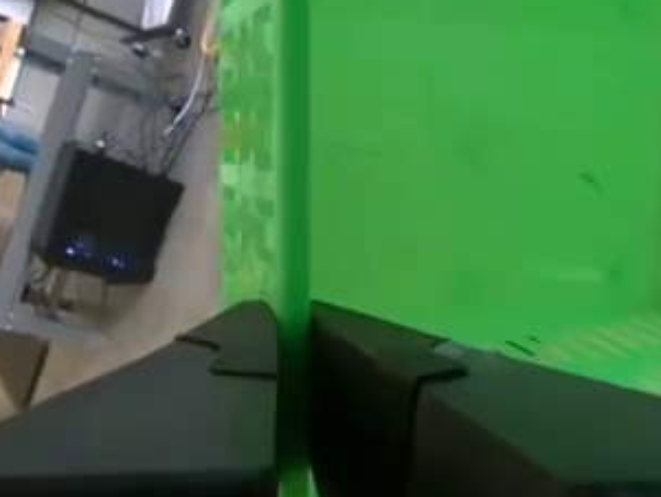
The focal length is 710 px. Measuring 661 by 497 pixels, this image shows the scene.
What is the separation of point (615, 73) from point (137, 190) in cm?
271.9

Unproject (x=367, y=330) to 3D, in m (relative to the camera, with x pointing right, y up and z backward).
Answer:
(0.004, -0.010, -0.090)

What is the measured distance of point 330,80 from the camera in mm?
193

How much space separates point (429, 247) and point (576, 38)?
0.08 metres

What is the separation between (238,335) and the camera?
88 mm

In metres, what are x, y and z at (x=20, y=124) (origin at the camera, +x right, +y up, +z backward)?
(-1.475, 0.591, -3.179)

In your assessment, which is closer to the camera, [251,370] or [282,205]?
[251,370]

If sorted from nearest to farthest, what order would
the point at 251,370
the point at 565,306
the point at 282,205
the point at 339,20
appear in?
the point at 251,370 → the point at 282,205 → the point at 339,20 → the point at 565,306

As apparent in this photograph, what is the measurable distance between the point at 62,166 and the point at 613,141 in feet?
8.88

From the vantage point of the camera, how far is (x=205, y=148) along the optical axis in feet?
9.37

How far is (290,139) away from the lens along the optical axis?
101 millimetres

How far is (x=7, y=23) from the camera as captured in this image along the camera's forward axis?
2693 mm

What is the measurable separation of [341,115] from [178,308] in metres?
2.60

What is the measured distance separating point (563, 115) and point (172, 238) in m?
2.75

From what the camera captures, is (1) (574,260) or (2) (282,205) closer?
(2) (282,205)

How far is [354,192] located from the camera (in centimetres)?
19.9

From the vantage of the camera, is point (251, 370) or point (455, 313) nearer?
point (251, 370)

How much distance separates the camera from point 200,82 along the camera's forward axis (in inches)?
118.82

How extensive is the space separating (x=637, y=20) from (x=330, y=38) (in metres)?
0.11

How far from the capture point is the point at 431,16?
0.21 metres

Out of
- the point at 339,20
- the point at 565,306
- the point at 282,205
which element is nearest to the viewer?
the point at 282,205

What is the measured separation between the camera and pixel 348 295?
0.20 metres

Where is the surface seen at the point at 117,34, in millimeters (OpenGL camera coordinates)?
(-1084, 1093, -3452)
